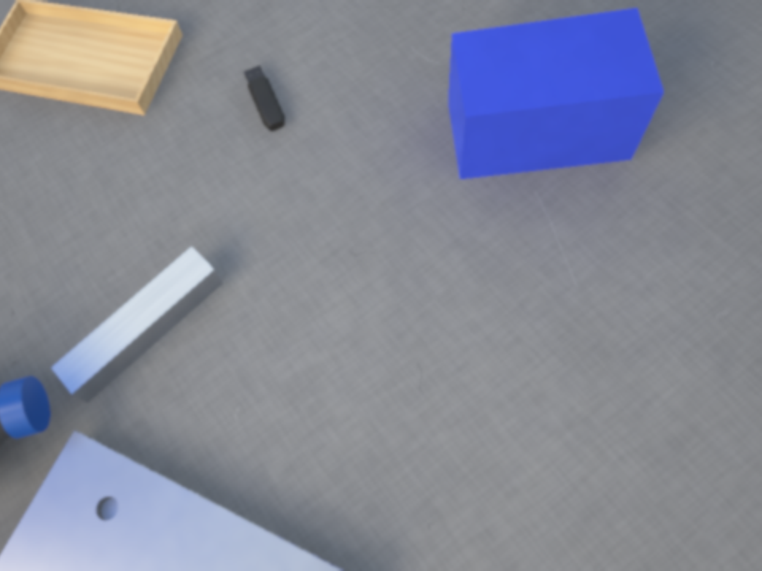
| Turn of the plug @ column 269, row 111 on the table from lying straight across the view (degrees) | 67 |
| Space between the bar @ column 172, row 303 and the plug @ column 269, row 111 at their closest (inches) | 3.9 |
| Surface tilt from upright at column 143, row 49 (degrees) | 90 |
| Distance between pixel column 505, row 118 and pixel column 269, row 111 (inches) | 6.1 |
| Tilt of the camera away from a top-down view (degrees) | 24 |
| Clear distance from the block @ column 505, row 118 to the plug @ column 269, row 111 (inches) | 4.1 |
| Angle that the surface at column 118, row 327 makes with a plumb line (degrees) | 90 |
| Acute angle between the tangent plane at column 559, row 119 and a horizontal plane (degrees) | 90 |
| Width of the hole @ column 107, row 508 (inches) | 0.5 |
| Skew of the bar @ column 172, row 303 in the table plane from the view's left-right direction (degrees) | 45 |
